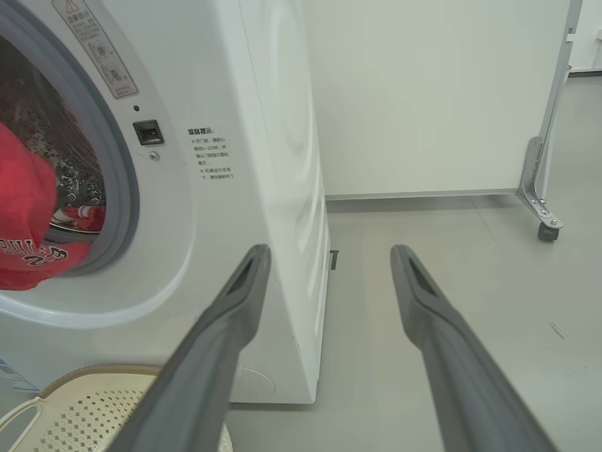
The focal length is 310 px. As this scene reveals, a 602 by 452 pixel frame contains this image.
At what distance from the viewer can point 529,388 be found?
471 millimetres

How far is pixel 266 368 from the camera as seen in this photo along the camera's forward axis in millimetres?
446

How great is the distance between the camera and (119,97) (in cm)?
28.2

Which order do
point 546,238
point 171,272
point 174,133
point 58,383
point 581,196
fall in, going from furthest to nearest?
point 581,196 → point 546,238 → point 58,383 → point 171,272 → point 174,133

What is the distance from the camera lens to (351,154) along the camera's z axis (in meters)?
0.924

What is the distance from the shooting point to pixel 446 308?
0.265 feet

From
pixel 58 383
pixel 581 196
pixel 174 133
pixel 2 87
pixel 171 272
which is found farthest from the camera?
pixel 581 196

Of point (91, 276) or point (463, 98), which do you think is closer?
point (91, 276)

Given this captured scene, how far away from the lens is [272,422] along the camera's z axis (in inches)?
19.71

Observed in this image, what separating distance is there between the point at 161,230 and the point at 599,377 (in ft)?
2.395

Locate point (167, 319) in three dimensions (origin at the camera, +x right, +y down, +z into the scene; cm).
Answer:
(-17.8, 12.4, 40.4)

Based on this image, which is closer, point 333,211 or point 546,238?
point 546,238

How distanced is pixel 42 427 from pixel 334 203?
984 millimetres

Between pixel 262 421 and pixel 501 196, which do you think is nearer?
pixel 262 421

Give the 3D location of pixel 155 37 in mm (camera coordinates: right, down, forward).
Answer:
(-110, -142, 243)

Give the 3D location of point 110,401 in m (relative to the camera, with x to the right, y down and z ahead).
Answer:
(-0.316, 0.290, 0.491)

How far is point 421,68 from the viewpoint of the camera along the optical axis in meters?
0.791

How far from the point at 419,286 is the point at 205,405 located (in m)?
0.067

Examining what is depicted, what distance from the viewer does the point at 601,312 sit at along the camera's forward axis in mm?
568

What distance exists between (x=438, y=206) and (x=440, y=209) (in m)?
0.019

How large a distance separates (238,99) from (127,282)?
286mm

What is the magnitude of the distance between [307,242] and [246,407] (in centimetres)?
31.9

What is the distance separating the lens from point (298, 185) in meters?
0.477
